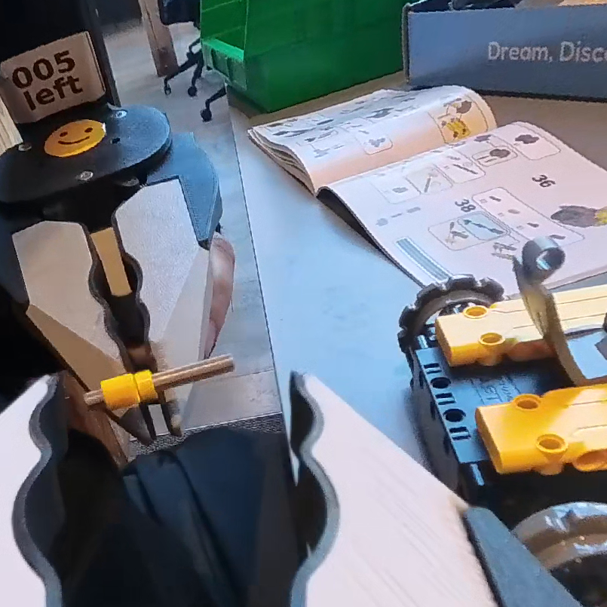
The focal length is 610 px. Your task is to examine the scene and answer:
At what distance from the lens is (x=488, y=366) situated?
204 millimetres

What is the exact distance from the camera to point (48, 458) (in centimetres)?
9.4

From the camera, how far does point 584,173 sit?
388mm

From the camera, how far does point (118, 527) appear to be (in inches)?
8.02

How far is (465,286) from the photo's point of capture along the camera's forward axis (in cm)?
23.8

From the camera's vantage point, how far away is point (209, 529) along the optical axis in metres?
0.311

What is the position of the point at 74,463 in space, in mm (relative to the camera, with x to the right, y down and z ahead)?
(-92, 64, 225)

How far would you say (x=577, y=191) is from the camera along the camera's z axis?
0.374 metres

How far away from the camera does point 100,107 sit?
264 mm

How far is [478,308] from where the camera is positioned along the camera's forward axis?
8.59 inches

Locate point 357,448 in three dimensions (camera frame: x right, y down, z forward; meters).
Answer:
(0.009, 0.027, 0.109)
